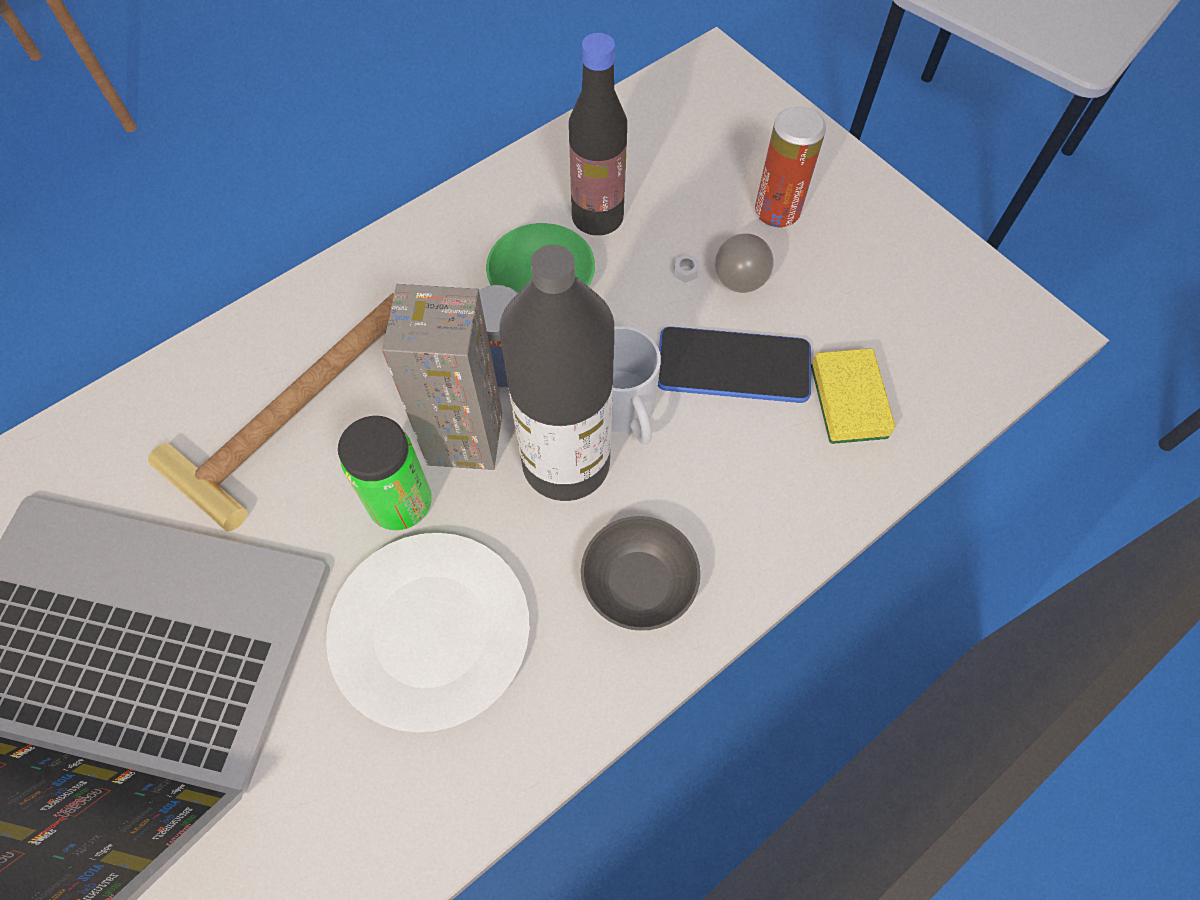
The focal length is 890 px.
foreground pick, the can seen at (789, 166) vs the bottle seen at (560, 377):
bottle
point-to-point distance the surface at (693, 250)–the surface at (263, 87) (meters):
1.64
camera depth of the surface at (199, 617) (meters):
0.80
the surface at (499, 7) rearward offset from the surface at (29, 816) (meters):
1.67
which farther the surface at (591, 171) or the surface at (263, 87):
surface at (263, 87)
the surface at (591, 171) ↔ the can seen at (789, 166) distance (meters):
0.21
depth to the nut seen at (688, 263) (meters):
0.99
